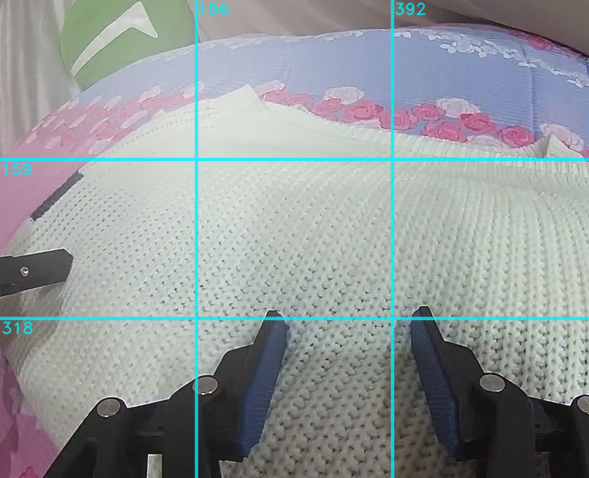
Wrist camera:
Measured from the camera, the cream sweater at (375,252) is 12 cm away.
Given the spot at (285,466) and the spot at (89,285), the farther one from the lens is the spot at (89,285).
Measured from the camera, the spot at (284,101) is 30 cm away.
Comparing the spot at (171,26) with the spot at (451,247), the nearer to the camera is the spot at (451,247).
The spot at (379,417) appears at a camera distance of 9 cm.
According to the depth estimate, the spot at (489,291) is 10 cm from the camera.
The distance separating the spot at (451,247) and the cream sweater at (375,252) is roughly 3 cm.
